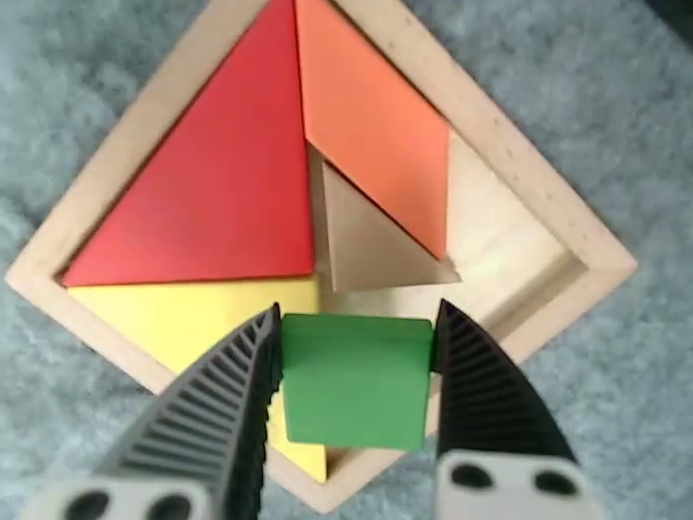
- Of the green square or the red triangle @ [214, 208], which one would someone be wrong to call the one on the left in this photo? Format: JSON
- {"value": "the green square"}
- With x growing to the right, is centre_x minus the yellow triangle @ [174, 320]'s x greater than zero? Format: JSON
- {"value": "yes"}
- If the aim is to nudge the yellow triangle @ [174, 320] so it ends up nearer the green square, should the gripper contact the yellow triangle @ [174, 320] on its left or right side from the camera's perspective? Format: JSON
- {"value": "left"}
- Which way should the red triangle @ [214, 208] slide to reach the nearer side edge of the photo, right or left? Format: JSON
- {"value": "left"}
